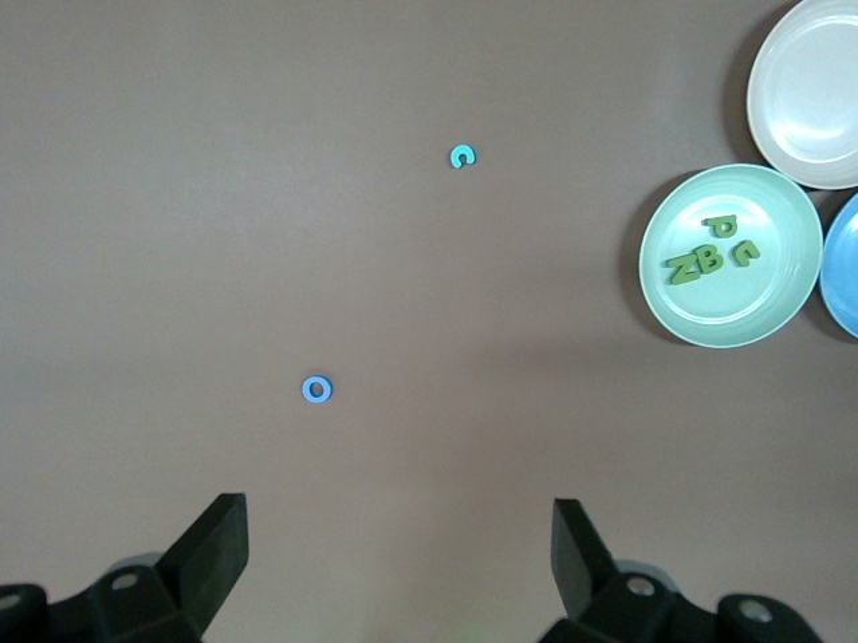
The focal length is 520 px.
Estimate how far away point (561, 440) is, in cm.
62.4
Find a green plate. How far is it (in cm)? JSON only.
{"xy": [731, 248], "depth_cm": 57.4}
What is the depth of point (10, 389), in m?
0.61
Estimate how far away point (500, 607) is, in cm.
66.9
